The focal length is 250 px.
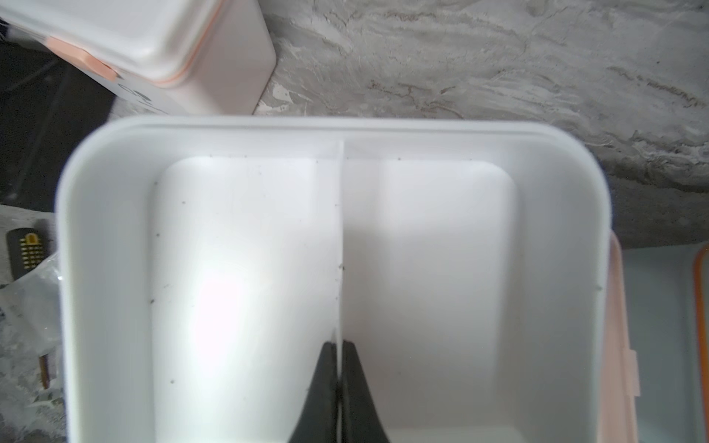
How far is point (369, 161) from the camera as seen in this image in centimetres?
10.8

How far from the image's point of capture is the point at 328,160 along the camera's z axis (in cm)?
10.7

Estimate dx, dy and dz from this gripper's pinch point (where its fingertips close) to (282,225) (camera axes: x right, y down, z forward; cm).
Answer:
(-2.7, -4.7, 1.2)

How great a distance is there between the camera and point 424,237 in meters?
0.112

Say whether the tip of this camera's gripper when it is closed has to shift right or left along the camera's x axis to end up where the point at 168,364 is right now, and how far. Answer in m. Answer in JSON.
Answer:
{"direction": "left", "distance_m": 0.073}

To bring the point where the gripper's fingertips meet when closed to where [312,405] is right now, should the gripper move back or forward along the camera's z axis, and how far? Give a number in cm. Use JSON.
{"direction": "back", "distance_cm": 3.1}

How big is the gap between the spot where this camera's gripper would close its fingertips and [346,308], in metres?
0.022

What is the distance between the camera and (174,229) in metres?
0.104

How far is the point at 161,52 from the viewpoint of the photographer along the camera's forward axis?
20.7cm

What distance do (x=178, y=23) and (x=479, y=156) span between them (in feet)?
0.850

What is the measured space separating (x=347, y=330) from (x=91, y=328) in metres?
0.093

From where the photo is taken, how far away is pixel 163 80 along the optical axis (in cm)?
21.9

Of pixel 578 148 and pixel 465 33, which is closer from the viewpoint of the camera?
pixel 578 148

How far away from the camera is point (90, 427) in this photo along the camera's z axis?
0.283 feet

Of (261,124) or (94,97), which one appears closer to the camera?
(261,124)

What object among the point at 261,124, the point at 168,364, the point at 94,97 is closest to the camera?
the point at 261,124

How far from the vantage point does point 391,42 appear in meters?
0.371

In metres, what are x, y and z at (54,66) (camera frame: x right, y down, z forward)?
(-0.368, -0.179, 0.315)

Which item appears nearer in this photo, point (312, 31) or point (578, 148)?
point (578, 148)

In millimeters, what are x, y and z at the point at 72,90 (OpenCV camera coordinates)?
(-348, -152, 317)

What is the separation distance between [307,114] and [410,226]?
0.292 m

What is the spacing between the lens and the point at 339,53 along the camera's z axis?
0.370 meters

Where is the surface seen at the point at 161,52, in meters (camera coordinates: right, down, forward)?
(-0.151, -0.128, 0.207)

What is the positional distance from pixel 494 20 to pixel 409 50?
139 mm

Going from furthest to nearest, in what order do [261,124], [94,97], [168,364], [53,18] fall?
[94,97], [53,18], [168,364], [261,124]

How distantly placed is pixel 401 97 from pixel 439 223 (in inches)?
11.59

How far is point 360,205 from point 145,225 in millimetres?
89
